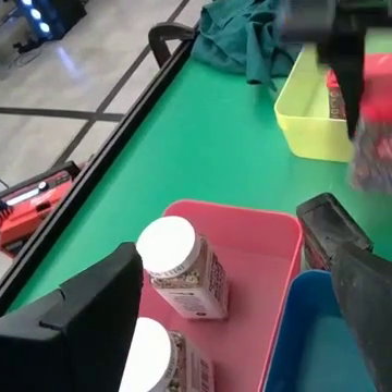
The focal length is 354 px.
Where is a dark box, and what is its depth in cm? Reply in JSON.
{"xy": [321, 227], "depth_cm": 25.1}
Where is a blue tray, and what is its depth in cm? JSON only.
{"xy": [315, 338], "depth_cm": 28.2}
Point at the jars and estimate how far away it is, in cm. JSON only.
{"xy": [178, 264], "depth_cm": 23.8}
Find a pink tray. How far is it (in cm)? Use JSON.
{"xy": [271, 235], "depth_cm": 30.9}
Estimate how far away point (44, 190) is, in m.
1.25
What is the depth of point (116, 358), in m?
0.08
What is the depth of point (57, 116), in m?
2.33
